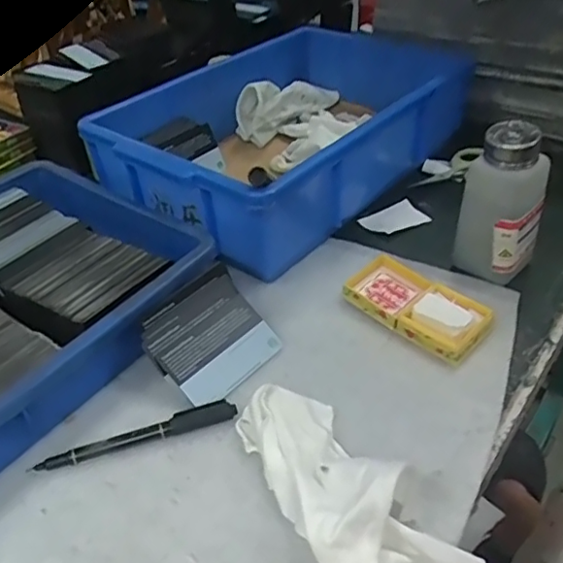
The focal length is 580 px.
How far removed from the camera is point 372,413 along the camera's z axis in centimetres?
38.8

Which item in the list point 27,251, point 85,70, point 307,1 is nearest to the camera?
point 27,251

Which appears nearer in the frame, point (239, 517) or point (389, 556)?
point (389, 556)

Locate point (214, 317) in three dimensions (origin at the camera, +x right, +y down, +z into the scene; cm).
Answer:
(-5.1, 2.7, 43.2)

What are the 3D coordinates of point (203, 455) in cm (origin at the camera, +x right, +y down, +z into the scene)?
(-5.0, 11.2, 37.2)

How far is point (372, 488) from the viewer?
0.984 ft

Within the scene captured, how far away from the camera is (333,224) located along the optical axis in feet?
1.737

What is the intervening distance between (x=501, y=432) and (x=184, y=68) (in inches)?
22.56

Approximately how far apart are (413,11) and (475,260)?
31.1cm

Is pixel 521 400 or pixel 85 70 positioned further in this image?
pixel 85 70

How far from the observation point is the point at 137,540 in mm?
335

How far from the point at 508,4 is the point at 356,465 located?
1.601ft

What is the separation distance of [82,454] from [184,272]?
0.464 feet

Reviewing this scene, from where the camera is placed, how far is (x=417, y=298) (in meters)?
0.459

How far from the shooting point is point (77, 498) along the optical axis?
354mm

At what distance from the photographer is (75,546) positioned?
1.097 feet

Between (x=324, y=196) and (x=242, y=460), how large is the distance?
239 mm

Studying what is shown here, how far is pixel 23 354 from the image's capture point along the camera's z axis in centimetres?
37.9

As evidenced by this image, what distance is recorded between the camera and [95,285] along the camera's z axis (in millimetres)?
419

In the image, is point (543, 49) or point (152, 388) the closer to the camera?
point (152, 388)

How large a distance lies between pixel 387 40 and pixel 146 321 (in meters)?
0.426

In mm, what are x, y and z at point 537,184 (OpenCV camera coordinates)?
(195, -74, 441)

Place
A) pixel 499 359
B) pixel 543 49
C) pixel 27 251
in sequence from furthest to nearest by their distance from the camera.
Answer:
pixel 543 49
pixel 27 251
pixel 499 359
